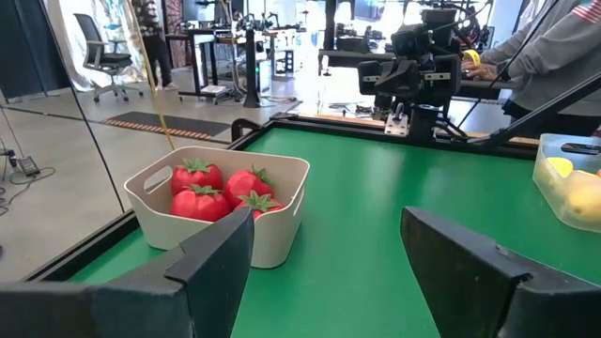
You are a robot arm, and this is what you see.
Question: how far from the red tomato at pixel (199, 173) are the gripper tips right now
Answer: 32.5cm.

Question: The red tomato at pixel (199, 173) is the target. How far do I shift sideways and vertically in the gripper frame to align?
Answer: Left by 14.7cm / down by 8.2cm.

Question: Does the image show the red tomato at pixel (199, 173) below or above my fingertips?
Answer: Above.

